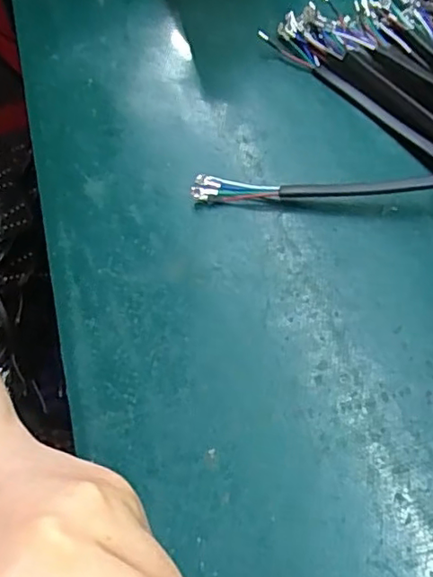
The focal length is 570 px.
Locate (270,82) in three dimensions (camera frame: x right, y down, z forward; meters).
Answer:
(0.038, -0.145, 0.386)

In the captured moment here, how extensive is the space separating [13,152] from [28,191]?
97 mm

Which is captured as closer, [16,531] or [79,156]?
[16,531]

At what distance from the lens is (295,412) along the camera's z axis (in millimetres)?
263

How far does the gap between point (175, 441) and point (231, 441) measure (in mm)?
25

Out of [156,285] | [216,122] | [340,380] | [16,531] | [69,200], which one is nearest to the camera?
[16,531]

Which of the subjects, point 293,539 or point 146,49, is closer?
point 293,539

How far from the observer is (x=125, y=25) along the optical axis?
1.399 feet

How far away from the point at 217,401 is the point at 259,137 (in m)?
0.178

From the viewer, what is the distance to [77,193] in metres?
0.339

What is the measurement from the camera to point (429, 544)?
9.13 inches

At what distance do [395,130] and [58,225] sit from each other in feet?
0.705

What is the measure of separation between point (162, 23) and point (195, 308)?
0.816ft

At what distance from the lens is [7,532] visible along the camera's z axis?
6.16 inches

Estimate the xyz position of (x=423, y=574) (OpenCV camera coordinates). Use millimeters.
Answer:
(79, 108, 226)

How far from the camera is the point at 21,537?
154mm

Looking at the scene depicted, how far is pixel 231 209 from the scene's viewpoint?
0.332 metres

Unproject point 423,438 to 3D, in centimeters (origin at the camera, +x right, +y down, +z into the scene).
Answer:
(9.0, 6.5, 25.3)

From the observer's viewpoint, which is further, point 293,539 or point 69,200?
point 69,200

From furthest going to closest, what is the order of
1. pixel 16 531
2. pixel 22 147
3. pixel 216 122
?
1. pixel 22 147
2. pixel 216 122
3. pixel 16 531

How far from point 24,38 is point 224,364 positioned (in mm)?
309

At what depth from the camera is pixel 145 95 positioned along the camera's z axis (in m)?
0.389

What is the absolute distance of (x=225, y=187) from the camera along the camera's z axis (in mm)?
334
